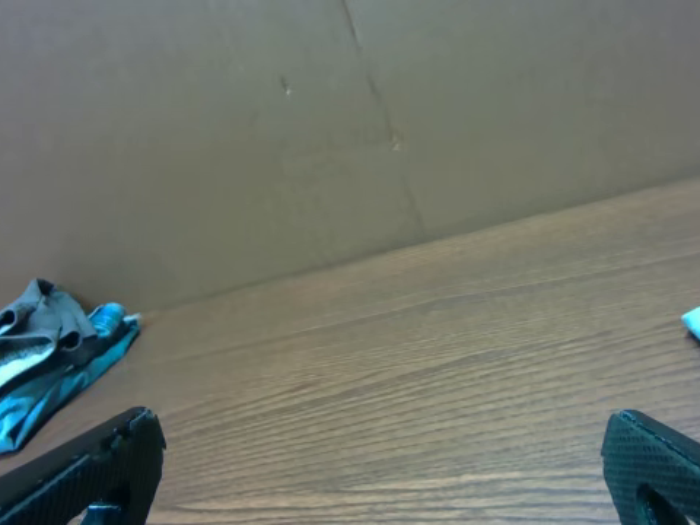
Pick the farther one: point (67, 378) or point (417, 407). -> Point (67, 378)
How much is the distance from point (417, 407) to point (349, 289) (inches)? Spell it out. -> Ten inches
need distance point (327, 236) to point (675, 296)
Use inches. Spell it out. -> Seventeen inches
What depth would a depth sensor at the camera report for point (327, 236) (inches)? Spell it out. -> Twenty-seven inches
Tell me the distance between the camera and point (236, 378). Use inches. Spell it out. -> Twenty inches
i need the depth for point (349, 289)
Use inches. Spell it out. -> Twenty-four inches
